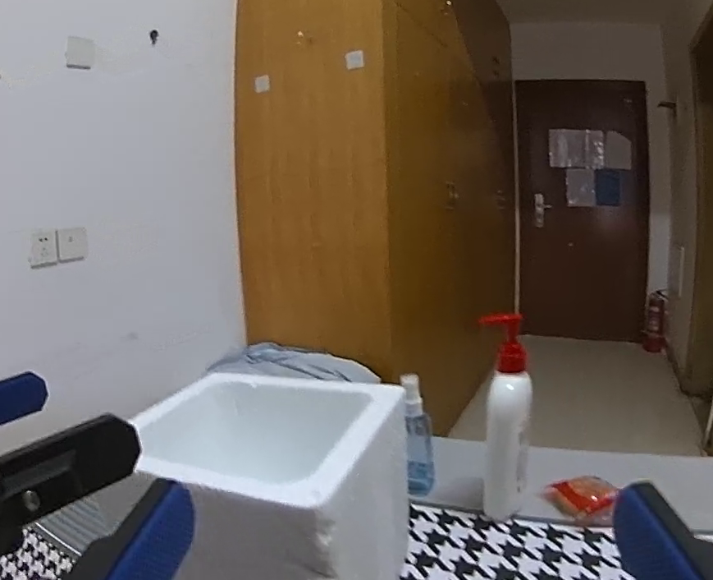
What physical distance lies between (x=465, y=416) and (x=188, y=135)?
184.4cm

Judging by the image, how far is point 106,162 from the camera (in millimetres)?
1268

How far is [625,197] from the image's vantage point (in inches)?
133.18

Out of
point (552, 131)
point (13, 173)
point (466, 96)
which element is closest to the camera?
point (13, 173)

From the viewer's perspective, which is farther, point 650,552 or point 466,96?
point 466,96

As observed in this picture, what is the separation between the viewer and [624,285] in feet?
11.413

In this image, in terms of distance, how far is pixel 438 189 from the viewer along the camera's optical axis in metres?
2.012

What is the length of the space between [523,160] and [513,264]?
2.715 feet

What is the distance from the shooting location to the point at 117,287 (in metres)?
1.331

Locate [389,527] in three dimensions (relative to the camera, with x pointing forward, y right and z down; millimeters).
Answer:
(339, 22, 172)

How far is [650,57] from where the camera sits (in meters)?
3.099

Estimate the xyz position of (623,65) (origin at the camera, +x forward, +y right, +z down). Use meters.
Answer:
(3.216, 1.993, -1.796)

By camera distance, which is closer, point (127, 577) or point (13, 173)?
point (127, 577)

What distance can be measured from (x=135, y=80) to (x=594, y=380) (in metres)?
2.829

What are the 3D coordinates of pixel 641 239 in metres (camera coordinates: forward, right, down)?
(3.370, 2.138, -0.427)

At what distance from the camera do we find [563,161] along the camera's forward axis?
356.1 centimetres

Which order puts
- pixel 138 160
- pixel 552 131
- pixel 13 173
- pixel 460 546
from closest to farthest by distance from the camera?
pixel 460 546
pixel 13 173
pixel 138 160
pixel 552 131

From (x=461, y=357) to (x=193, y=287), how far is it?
54.23 inches

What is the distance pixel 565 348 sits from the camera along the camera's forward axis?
11.416ft

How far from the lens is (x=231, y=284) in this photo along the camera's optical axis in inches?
70.65

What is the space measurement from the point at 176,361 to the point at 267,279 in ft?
1.464

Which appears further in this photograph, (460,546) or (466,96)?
(466,96)

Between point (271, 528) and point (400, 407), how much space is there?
153 millimetres
